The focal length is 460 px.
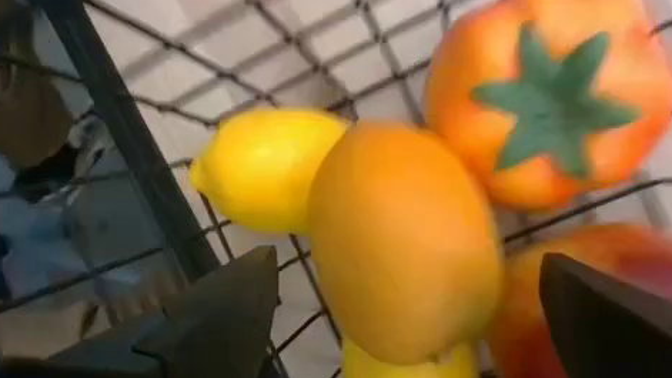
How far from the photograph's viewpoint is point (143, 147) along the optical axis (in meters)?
0.236

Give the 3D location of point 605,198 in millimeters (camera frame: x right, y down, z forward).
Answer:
(114, 4, 186)

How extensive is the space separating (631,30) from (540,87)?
3.2cm

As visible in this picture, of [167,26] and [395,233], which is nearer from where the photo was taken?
[395,233]

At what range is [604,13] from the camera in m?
0.128

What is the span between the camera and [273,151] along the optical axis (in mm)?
147

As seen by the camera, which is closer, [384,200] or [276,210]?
[384,200]

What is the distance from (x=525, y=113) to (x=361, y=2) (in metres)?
0.104

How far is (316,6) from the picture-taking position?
20.8 cm

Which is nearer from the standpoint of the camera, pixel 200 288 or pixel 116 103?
pixel 200 288

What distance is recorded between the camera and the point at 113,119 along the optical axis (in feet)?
0.777

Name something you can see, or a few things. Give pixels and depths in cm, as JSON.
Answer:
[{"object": "green star-shaped stalk", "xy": [548, 92], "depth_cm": 12.8}, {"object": "yellow lemon", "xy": [261, 163], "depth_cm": 14.6}]

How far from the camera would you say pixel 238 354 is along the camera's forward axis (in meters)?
0.084

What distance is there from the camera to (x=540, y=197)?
13.5 cm

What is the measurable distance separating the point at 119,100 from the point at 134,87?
0.033 feet

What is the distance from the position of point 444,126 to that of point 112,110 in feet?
0.569

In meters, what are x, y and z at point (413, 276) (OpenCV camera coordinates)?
(0.020, 0.022, 0.117)

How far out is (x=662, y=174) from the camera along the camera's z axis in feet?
0.590
